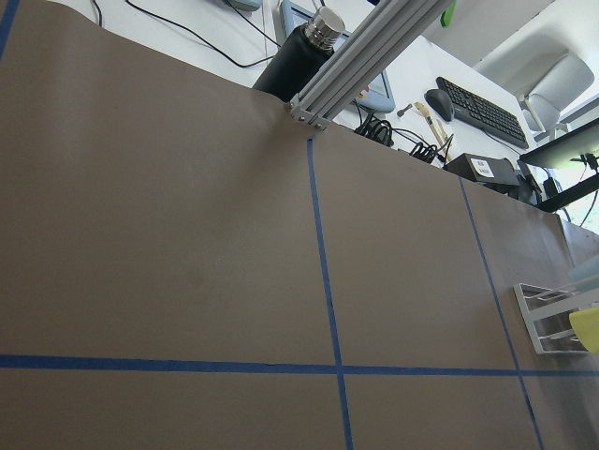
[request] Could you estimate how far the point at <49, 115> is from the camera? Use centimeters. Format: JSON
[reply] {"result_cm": 44.3}
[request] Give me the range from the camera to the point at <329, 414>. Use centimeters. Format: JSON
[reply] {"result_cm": 48.1}
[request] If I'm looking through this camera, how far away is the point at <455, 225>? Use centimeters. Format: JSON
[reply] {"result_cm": 81.7}
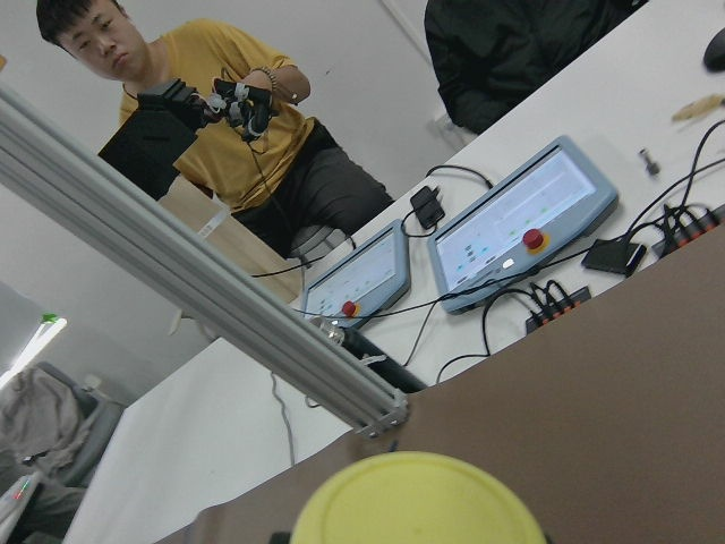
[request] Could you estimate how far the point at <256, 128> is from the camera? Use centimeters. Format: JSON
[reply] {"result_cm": 112.8}
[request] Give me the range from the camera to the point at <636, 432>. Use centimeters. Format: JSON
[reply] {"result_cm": 41.8}
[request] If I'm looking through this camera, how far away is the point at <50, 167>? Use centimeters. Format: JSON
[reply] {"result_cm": 41.5}
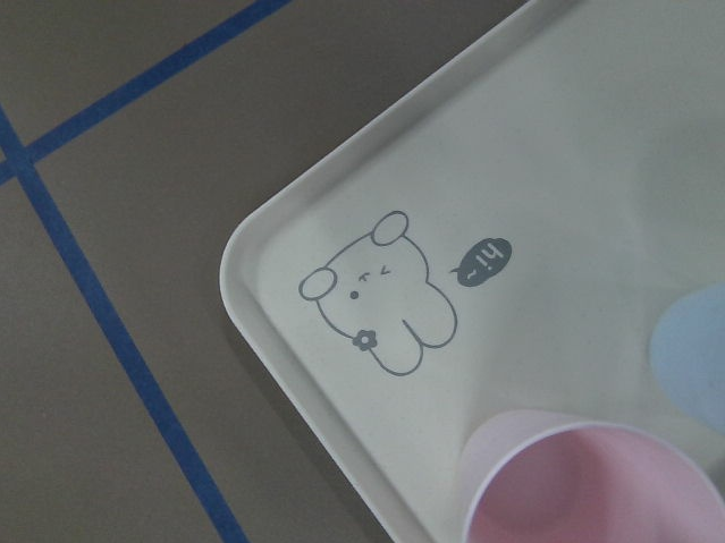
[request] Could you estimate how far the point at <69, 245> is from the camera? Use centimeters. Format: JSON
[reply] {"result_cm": 24.8}
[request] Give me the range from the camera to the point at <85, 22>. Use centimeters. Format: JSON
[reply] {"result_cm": 25.8}
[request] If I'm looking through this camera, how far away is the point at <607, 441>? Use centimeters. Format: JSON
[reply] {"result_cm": 21.3}
